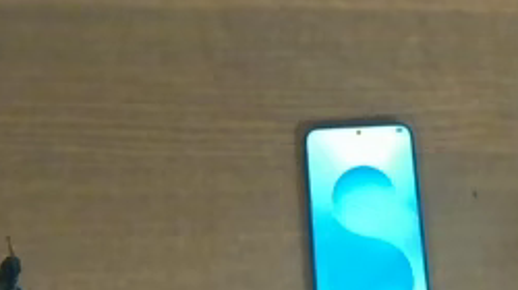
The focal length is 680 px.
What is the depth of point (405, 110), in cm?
48.2
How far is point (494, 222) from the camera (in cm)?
47.2
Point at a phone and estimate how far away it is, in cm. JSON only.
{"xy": [361, 179], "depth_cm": 45.3}
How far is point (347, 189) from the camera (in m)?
0.45
